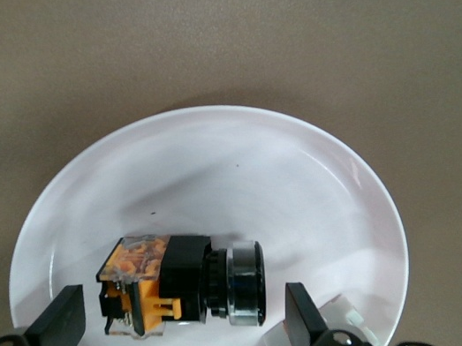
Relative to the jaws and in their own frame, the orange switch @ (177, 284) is 0.1 cm left, 1.7 cm up and 2.9 cm back.
